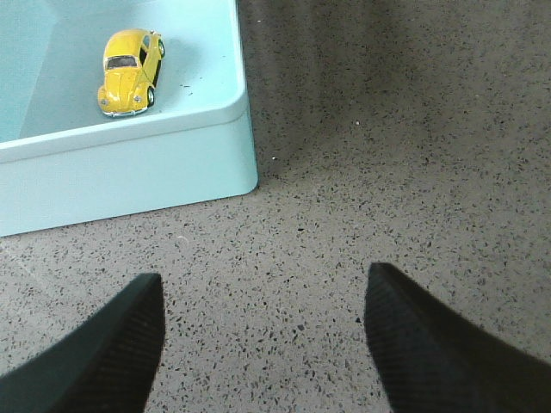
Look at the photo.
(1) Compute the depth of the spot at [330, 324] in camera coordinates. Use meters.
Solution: 0.260
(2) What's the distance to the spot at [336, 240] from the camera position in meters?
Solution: 0.292
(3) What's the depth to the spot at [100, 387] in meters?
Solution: 0.074
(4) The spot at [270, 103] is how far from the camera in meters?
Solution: 0.379
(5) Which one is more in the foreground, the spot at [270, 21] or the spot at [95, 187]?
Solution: spot at [95, 187]
